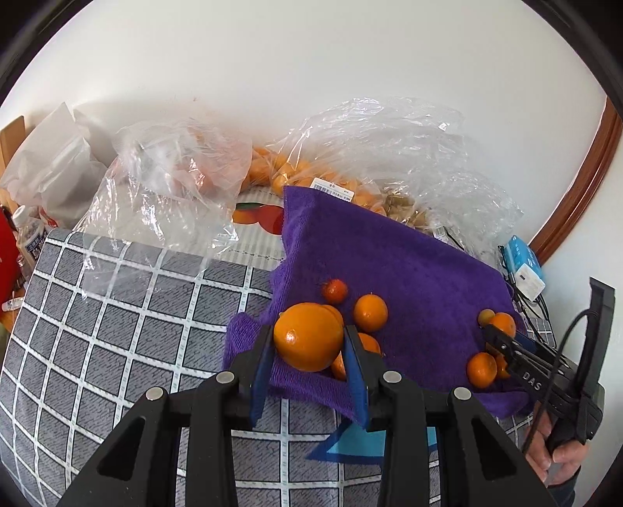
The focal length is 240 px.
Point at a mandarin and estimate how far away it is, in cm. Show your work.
Pixel: (370, 312)
Endpoints: (361, 296), (378, 330)
Size in the image = sqrt((378 - 361)^2 + (330 - 296)^2) = 38 px
Actual size: about 3.3 cm
Depth = focal length * actual size / size in the image = 240 * 3.3 / 38 = 20.8 cm
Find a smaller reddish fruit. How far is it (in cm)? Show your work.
Pixel: (334, 291)
Endpoints: (324, 298), (346, 285)
Size in the image = sqrt((346 - 324)^2 + (298 - 285)^2) = 26 px
Actual size: about 2.3 cm
Depth = focal length * actual size / size in the image = 240 * 2.3 / 26 = 21.2 cm
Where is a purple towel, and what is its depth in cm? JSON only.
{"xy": [408, 268], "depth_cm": 28.3}
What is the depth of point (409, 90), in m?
0.27
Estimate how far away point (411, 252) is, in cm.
29.1
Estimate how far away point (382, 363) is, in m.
0.09
